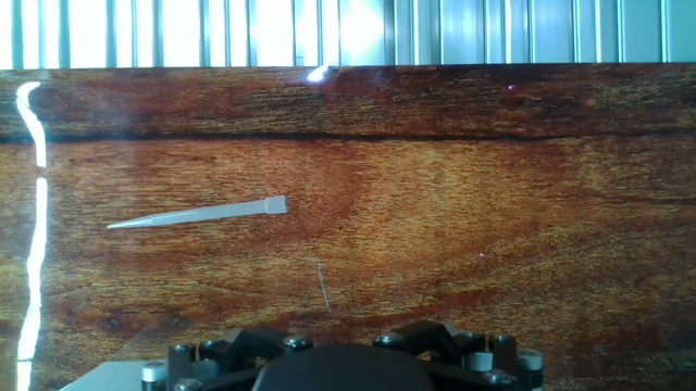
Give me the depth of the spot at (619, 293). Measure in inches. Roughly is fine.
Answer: 17
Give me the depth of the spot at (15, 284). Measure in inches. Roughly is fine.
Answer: 16
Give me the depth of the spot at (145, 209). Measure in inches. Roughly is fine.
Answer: 16
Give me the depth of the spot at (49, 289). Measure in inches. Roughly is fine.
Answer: 16
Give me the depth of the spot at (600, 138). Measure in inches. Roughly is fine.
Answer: 16
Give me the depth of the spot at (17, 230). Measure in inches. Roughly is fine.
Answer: 16
